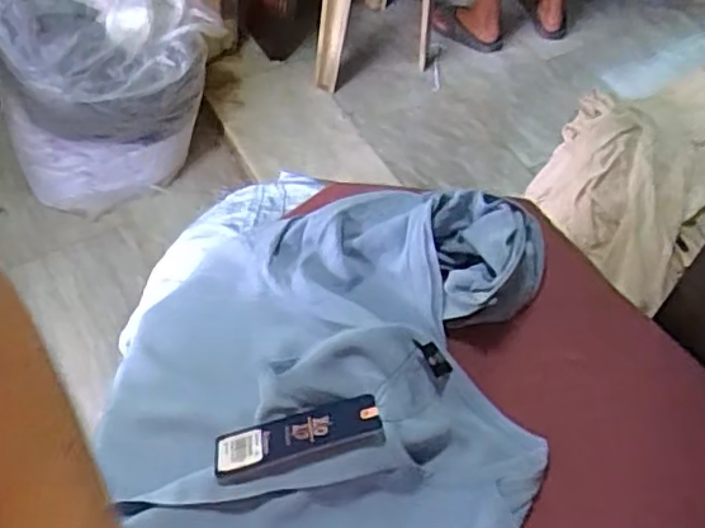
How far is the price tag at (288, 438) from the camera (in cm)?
52.8
